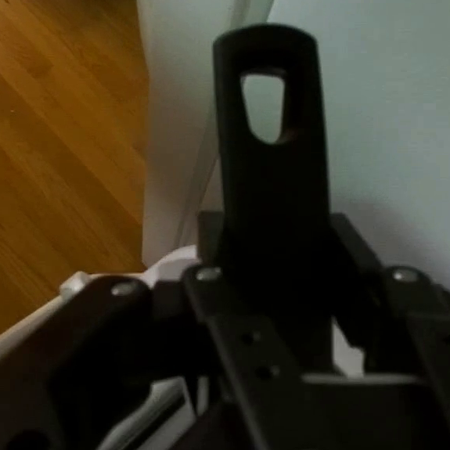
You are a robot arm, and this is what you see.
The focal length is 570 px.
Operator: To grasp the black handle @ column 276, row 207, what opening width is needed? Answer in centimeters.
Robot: Roughly 2.8 centimeters.
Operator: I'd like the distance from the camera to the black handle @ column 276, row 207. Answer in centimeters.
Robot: Roughly 15.0 centimeters.
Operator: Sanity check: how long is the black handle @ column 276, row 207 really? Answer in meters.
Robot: Roughly 0.059 meters.
